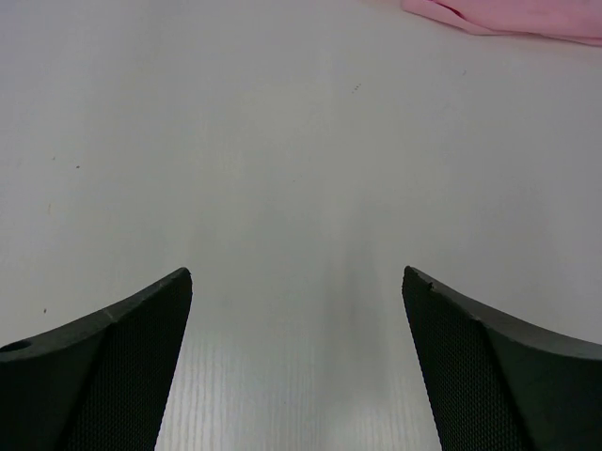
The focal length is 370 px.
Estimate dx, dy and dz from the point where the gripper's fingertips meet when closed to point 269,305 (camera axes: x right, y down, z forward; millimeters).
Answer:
(-21, 42, 140)

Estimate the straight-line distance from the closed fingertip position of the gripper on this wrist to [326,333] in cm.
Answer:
14.5

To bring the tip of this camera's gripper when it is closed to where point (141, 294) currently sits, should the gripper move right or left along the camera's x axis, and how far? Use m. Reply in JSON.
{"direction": "left", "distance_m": 0.048}

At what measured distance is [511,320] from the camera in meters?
0.09

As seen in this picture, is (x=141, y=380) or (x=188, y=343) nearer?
(x=141, y=380)

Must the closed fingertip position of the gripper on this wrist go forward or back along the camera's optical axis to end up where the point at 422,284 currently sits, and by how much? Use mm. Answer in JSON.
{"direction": "back", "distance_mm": 22}

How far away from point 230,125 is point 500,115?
0.831ft

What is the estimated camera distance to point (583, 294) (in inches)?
10.85

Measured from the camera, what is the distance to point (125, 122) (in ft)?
1.20

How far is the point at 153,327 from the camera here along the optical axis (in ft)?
0.37

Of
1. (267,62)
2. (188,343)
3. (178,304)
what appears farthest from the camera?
(267,62)

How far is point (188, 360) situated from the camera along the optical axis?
279 millimetres

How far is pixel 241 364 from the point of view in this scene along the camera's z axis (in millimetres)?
275

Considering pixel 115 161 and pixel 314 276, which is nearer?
pixel 314 276

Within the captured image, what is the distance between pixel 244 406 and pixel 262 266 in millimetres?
105

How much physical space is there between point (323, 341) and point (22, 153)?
34.3 cm

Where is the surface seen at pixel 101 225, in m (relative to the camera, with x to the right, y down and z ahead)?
(-0.176, 0.000, 0.325)

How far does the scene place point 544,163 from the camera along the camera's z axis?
317mm

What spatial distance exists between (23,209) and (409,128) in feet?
1.20

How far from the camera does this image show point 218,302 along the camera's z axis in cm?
29.3

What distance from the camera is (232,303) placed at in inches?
11.48

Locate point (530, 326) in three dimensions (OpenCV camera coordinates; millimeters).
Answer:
(57, 25, 90)

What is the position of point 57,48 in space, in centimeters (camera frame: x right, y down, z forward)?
(-27.3, -20.1, 41.1)

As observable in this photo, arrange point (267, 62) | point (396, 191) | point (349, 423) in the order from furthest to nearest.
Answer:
point (267, 62) → point (396, 191) → point (349, 423)

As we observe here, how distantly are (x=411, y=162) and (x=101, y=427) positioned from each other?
0.30 meters

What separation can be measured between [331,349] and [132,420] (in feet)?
0.64

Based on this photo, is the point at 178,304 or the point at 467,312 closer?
the point at 467,312
